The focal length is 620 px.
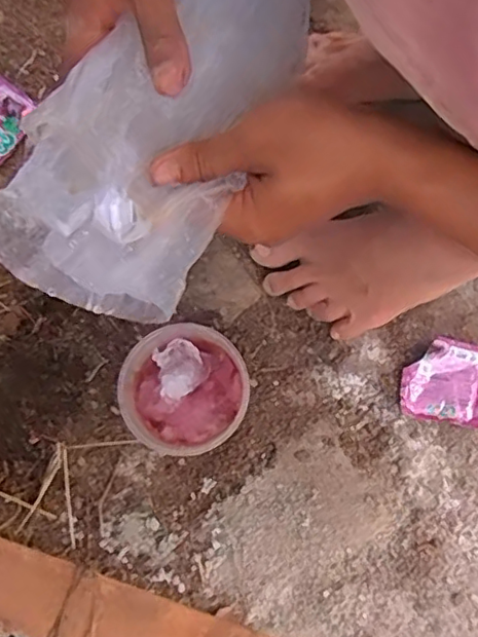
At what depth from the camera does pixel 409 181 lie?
29.2 centimetres

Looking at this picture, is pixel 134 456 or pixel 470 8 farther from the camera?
pixel 134 456

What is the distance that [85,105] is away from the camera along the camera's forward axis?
1.014ft

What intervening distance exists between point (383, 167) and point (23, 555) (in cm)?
27.4

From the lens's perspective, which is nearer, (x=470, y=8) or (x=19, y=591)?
(x=470, y=8)

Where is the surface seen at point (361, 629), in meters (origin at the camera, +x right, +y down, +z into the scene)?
(0.099, 0.252, 0.506)

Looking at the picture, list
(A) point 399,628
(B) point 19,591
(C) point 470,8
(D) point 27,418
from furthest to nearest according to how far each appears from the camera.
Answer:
(D) point 27,418
(A) point 399,628
(B) point 19,591
(C) point 470,8

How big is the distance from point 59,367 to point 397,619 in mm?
361

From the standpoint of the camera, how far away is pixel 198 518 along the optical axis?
1.741 ft

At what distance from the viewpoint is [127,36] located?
32.9 centimetres

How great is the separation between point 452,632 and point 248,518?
18.9 centimetres

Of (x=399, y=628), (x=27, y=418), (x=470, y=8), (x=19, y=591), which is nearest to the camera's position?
(x=470, y=8)

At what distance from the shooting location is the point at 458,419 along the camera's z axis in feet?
1.777

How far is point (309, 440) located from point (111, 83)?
339 mm

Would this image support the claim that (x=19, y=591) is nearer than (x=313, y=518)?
Yes

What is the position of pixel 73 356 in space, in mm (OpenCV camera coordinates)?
(-150, 34, 568)

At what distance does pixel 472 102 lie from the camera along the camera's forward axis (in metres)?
0.248

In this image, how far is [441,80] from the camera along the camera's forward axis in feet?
0.820

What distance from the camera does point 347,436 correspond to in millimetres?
535

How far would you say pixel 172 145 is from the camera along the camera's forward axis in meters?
0.334

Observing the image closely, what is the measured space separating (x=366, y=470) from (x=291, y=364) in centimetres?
11.1

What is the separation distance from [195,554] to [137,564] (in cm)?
5.0

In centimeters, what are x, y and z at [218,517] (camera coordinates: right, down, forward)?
(-1.7, 16.7, 52.6)
